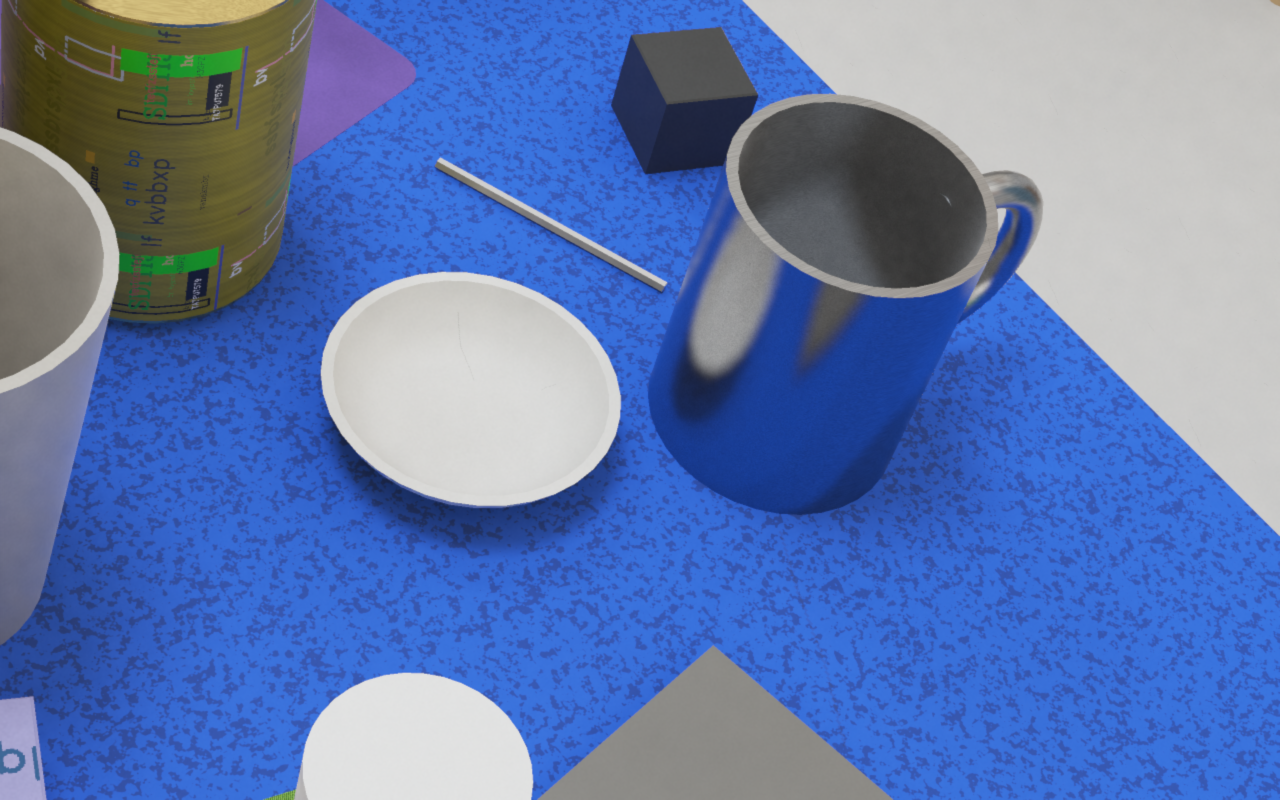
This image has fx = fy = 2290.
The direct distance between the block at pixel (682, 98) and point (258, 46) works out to 6.2 inches.
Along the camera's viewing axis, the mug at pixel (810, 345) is 21.7 inches out.
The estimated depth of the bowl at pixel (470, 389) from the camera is 23.6 inches.
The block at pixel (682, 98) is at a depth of 25.7 inches.
